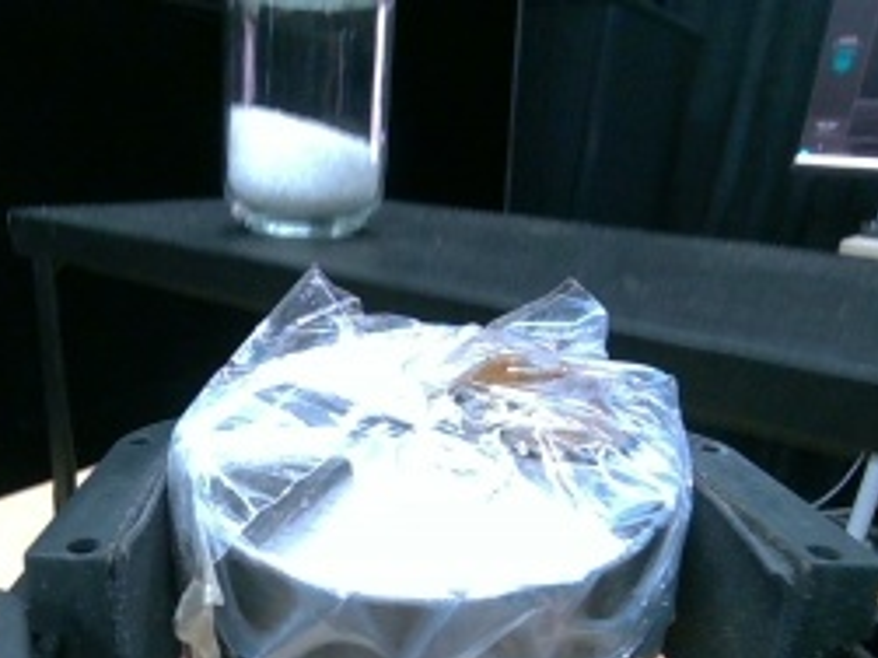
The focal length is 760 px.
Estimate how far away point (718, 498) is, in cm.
8.1
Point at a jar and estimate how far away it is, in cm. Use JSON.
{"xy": [306, 43], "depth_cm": 24.6}
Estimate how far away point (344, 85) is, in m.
0.254
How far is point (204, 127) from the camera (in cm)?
136.5
